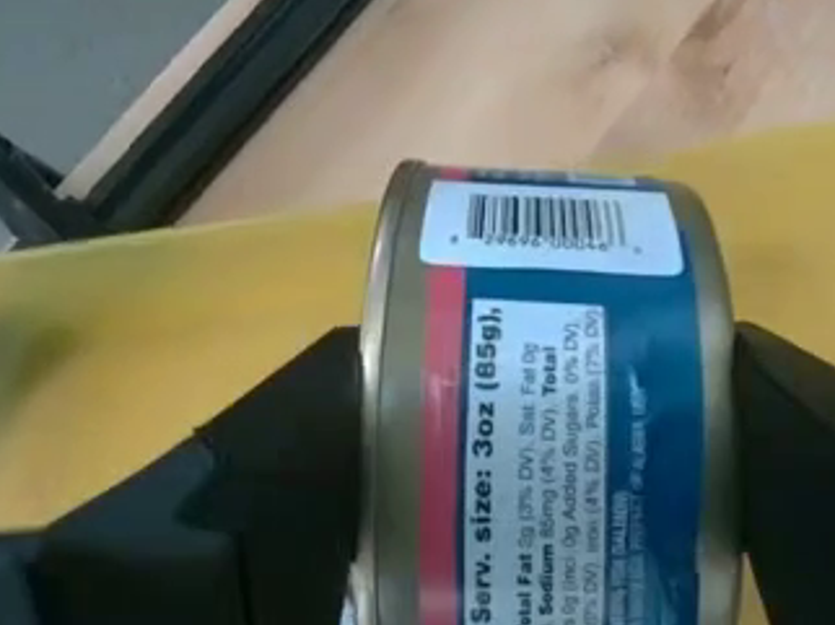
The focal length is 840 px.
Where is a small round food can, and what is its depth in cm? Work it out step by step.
Pixel: (545, 569)
Edge pixels: (364, 420), (729, 420)
Size in the image = 729 − 364 = 365 px
Actual size ≈ 4.0 cm
Distance = focal length × actual size ÷ size in the image = 840 × 4.0 ÷ 365 = 9.2 cm
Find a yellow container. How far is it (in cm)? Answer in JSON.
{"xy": [55, 356], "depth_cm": 25.9}
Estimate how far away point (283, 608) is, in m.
0.071
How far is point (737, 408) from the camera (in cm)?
9.4
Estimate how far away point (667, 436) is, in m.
0.091
